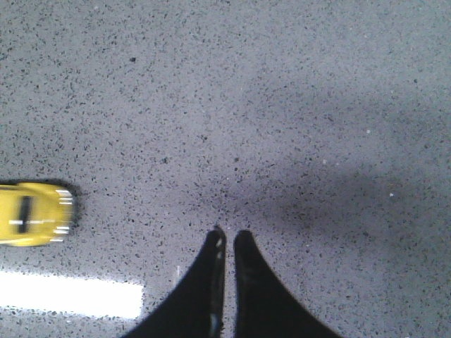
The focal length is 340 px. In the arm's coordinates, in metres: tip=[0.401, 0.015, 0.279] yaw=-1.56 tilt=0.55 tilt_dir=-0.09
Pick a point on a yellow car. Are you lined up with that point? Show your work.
Yellow car: pixel (36, 210)
Going straight down, the gripper lands at: (216, 240)
Error right in the image ~ -0.129 m
Error up in the image ~ 0.025 m
Image right, in the arm's axes = (cos(yaw), sin(yaw)) = (cos(-1.56), sin(-1.56)) = (0.011, -1.000)
Image up, in the arm's axes = (-sin(yaw), cos(yaw)) = (1.000, 0.011)
Move = error right * image right + error up * image up = -0.129 * (0.011, -1.000) + 0.025 * (1.000, 0.011) = (0.024, 0.129) m
Target = tip + move = (0.401, 0.015) + (0.024, 0.129) = (0.425, 0.144) m
Length of the move = sqrt(0.024**2 + 0.129**2) = 0.131 m
Lined up (within 0.02 m)? 0.131 >= 0.02, so no
